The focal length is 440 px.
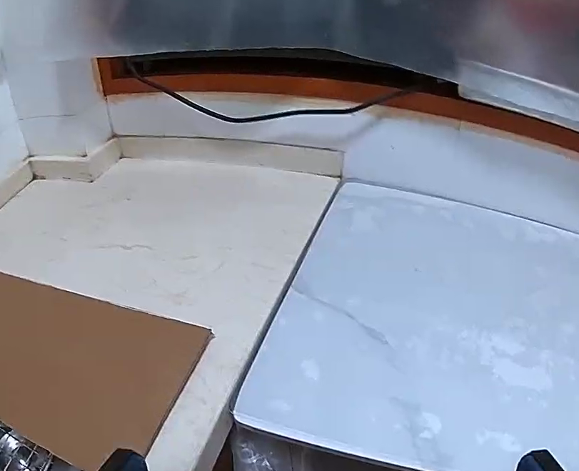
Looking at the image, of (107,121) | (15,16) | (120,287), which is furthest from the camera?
(107,121)

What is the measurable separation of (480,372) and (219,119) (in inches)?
18.26

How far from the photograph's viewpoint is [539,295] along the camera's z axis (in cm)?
43.6

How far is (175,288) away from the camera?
46.0 centimetres

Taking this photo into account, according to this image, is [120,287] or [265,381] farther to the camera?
[120,287]

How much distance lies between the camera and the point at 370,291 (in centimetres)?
44.8

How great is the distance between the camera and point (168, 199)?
615 mm

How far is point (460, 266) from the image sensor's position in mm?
476

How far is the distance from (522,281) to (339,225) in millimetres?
230

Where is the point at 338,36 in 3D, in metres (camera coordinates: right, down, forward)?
(0.051, -0.238, 0.483)

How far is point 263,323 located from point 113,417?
16.6 cm

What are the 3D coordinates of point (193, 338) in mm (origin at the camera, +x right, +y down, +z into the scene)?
(-89, 92, 391)

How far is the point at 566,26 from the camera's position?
1.230ft

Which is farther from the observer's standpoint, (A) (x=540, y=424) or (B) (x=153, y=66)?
(B) (x=153, y=66)

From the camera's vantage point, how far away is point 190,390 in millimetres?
354

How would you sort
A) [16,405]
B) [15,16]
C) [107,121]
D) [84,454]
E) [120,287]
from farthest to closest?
[107,121] > [15,16] > [120,287] > [16,405] > [84,454]

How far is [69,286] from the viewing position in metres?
0.473

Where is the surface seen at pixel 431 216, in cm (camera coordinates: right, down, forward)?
(18.4, -2.8, 55.8)

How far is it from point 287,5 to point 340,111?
156 mm

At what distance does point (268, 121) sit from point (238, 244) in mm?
207

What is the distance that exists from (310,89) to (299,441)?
43.7 centimetres

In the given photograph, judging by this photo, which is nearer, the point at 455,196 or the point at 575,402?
the point at 575,402

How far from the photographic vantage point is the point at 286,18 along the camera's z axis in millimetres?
468
